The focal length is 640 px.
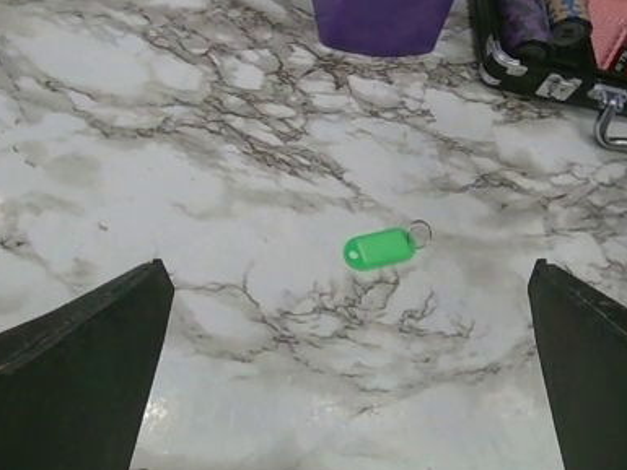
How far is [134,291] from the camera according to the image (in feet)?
0.437

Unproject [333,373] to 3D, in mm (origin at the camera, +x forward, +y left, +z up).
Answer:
(365, -12, -78)

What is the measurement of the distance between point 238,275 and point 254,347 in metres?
0.042

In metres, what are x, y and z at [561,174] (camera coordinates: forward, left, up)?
(0.468, -0.189, 0.046)

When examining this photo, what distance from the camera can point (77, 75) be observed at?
0.398m

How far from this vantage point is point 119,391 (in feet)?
0.417

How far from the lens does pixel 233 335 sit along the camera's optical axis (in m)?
0.360

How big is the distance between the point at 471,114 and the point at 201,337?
25.8 cm

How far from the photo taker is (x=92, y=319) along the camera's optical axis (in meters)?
0.115

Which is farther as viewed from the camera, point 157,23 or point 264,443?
point 157,23

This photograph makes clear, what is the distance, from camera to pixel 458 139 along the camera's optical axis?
456 mm

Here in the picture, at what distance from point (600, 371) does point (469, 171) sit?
0.357m

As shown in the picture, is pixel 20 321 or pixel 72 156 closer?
pixel 20 321

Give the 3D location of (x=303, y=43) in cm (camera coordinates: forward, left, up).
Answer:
(45.4, 0.6, 13.8)

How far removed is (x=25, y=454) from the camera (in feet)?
0.313

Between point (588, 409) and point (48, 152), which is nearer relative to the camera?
point (588, 409)

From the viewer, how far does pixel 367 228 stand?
0.407 meters

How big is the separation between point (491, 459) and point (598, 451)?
28.6cm

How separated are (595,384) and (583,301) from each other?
0.051ft

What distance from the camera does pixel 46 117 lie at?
15.06 inches

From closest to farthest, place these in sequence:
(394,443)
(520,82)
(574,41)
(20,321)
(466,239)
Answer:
1. (20,321)
2. (394,443)
3. (466,239)
4. (520,82)
5. (574,41)

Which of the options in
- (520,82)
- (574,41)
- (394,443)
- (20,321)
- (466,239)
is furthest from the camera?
(574,41)

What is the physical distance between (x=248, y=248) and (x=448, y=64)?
22.5cm
